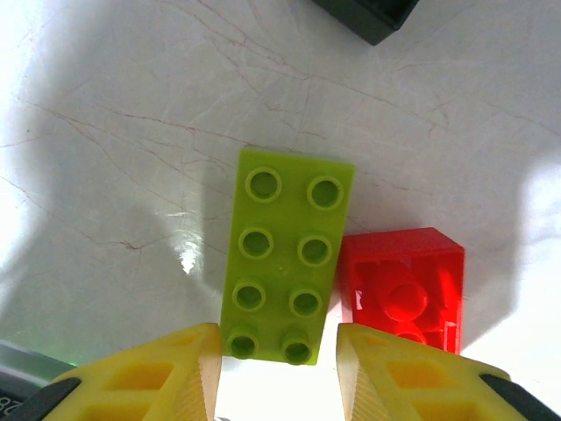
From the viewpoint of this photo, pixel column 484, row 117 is eleven centimetres away.
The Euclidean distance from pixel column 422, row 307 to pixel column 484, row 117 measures six centimetres.
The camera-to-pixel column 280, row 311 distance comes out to ten centimetres.
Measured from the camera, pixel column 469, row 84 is ten centimetres away.
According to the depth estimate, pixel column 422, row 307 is ten centimetres from the camera.
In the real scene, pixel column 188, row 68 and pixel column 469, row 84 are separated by nine centimetres, point to point.
